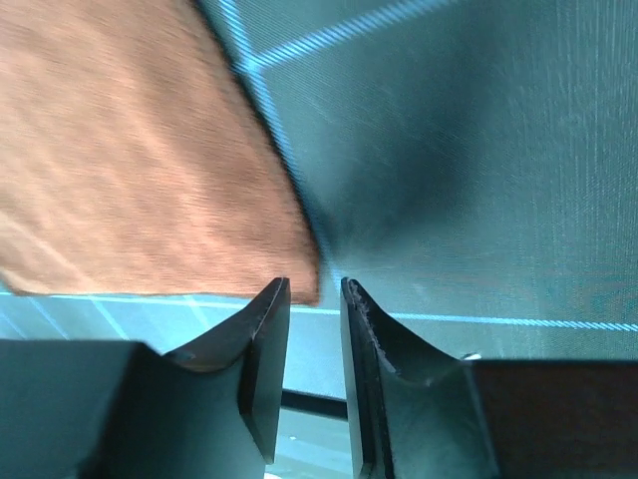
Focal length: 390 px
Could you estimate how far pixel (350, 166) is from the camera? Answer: 13.0 cm.
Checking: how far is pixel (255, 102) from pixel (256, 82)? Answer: 0.7 cm.
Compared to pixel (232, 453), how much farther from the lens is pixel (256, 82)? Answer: 5.6 cm.
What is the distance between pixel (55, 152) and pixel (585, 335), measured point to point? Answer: 24.3 cm.
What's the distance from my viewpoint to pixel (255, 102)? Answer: 13.1 cm.
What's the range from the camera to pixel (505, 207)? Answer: 11.6 cm.
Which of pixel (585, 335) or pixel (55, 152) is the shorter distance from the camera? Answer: Pixel (585, 335).
